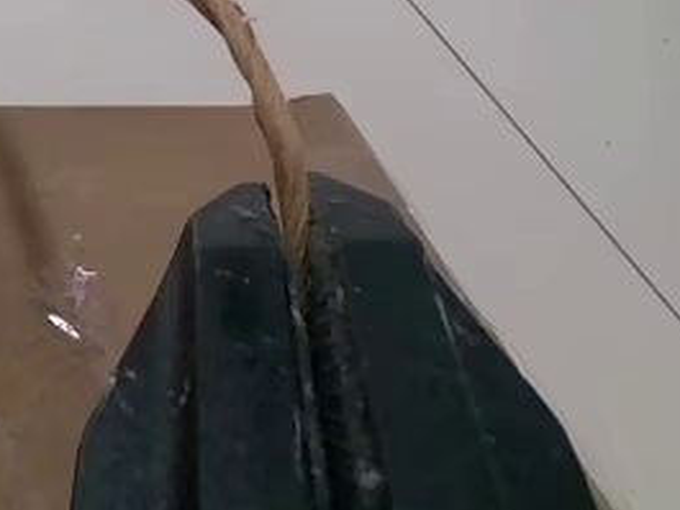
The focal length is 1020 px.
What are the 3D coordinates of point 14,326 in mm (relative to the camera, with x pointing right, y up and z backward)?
(-52, -12, -160)

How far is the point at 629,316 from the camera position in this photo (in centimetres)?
35.7

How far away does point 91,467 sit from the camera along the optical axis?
0.213 feet

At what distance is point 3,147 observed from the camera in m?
0.173

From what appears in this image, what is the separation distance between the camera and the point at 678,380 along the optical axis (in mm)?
341

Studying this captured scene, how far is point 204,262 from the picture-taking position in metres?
0.075

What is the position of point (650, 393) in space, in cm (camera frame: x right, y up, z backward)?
(9.2, -4.1, -33.4)

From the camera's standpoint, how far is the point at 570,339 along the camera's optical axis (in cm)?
34.4

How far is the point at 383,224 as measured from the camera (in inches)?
3.20

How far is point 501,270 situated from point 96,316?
22.1 cm

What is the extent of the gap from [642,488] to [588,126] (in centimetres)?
17.7

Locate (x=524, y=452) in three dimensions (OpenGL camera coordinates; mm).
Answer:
(11, -12, -66)

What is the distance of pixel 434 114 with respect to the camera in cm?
42.4

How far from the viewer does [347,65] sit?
439 millimetres
